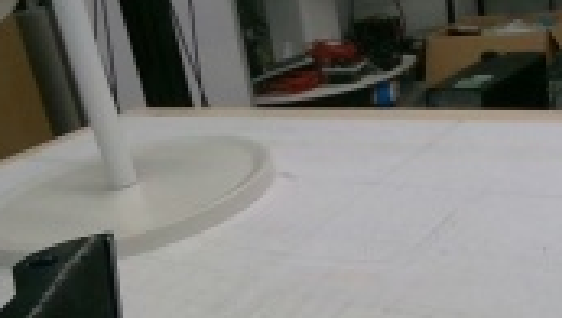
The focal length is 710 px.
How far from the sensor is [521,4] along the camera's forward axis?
318.5 cm

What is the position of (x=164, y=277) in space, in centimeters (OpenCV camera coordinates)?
(-6.2, 6.3, 37.4)

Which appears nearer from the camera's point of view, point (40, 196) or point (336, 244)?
point (336, 244)

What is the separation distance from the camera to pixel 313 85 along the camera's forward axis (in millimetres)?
2924

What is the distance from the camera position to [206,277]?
1.195ft

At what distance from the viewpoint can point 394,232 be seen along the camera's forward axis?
37.1 centimetres

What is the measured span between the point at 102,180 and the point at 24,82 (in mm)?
1655

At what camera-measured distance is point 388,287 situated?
31.7 cm

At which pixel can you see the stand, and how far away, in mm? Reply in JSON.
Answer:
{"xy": [128, 199], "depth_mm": 473}

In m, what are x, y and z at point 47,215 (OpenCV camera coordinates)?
(-0.155, 0.039, 0.476)

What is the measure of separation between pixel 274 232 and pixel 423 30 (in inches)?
123.12

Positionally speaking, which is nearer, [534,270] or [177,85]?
[534,270]

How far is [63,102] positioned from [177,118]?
1545 millimetres

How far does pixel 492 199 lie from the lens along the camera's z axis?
386 mm

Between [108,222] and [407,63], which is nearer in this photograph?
[108,222]

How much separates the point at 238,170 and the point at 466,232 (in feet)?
0.59

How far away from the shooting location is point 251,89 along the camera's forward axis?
9.005ft

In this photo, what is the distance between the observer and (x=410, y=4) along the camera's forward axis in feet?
11.18
